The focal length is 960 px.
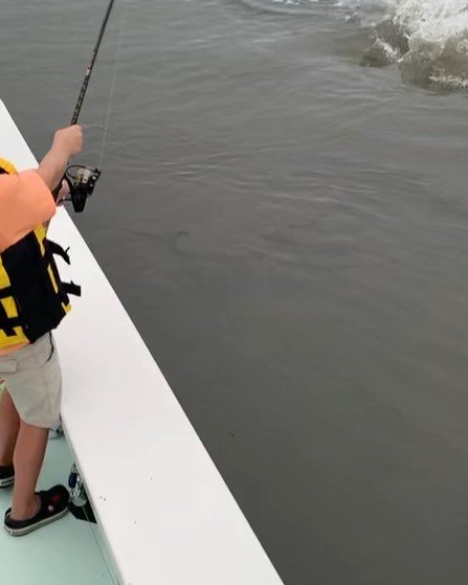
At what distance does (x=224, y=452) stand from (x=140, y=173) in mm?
2191

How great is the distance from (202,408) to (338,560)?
85 cm

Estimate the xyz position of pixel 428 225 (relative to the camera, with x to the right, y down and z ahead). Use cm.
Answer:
(93, -32, 462)

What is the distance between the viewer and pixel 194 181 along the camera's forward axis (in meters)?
5.09

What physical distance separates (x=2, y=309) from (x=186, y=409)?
5.45 feet

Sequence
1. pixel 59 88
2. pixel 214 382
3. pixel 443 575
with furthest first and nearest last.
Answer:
1. pixel 59 88
2. pixel 214 382
3. pixel 443 575

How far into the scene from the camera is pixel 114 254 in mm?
4554

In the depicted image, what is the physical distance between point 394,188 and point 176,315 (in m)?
1.48

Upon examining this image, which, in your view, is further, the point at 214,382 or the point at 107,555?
the point at 214,382

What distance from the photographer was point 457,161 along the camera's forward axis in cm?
516

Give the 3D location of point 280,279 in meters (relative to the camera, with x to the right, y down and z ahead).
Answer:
(0.20, -0.06, 4.27)

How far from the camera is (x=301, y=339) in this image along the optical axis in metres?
3.93

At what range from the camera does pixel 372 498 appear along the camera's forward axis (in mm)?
3238

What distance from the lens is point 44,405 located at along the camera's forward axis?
229 cm

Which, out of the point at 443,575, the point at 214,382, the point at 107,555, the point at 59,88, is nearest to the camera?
the point at 107,555

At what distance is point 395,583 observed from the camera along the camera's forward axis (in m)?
2.98

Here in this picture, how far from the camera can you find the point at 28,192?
1947 mm

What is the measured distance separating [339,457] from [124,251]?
1669mm

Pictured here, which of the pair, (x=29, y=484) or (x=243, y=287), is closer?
(x=29, y=484)

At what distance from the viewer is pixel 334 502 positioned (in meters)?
3.23

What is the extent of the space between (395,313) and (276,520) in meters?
1.23

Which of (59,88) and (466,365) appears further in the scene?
(59,88)

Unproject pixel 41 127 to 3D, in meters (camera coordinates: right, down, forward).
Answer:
(-1.17, -1.00, 5.75)
